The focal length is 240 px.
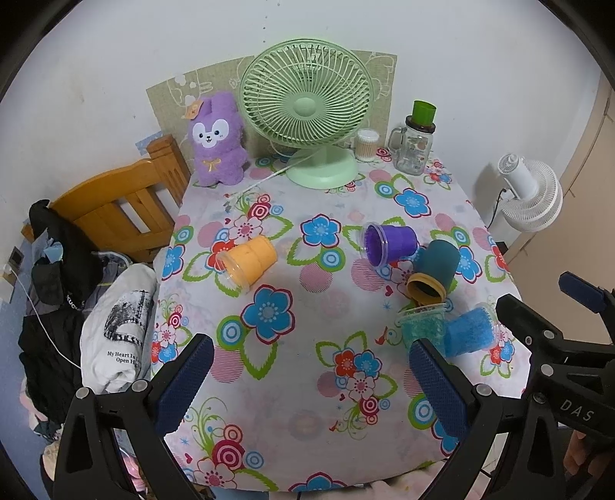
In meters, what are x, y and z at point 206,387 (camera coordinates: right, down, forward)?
(-0.157, 0.182, 0.302)

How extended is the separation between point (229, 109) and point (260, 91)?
18.9cm

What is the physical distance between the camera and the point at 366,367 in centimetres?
31.3

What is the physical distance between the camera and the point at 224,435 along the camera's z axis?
264 millimetres

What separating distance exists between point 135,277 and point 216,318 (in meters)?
0.41

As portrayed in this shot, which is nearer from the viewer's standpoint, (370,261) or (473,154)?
(370,261)

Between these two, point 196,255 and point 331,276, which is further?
point 196,255

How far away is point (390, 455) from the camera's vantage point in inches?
9.43

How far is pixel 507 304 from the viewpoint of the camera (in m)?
0.10

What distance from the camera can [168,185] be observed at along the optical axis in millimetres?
549

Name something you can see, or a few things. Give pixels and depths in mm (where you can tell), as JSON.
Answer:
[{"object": "blue cup", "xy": [471, 333], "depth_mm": 267}, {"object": "flowered tablecloth", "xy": [308, 385], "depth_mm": 305}, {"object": "wooden chair", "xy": [102, 192]}, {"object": "purple plush toy", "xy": [217, 142], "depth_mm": 442}, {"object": "green desk fan", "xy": [308, 115], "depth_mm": 315}, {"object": "purple cup", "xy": [390, 243], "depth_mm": 344}]

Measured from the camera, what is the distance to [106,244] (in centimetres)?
67.9

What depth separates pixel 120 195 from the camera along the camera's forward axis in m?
0.53

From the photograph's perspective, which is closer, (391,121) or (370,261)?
(370,261)

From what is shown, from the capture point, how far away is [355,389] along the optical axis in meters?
0.30

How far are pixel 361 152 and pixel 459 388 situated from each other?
58.9cm

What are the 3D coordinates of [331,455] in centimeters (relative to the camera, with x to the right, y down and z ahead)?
(3.1, 25.8, 24.8)

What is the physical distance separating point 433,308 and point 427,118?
0.41 metres
